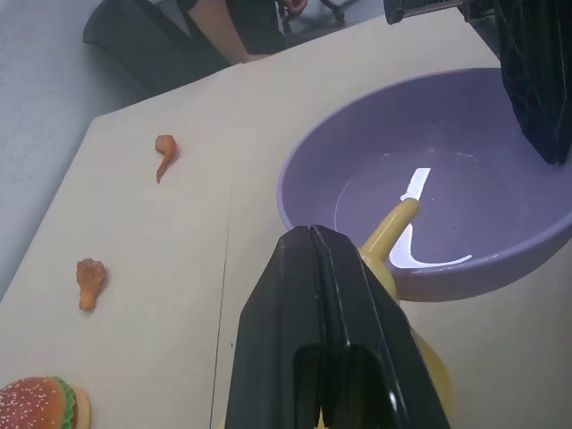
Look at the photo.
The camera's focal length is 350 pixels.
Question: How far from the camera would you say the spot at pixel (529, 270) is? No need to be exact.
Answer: roughly 0.12m

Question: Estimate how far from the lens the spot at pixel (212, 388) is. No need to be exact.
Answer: roughly 0.31m

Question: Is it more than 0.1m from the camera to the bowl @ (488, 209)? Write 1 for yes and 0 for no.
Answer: 1

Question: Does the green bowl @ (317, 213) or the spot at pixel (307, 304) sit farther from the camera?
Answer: I can't answer that: there isn't a green bowl in the photo.

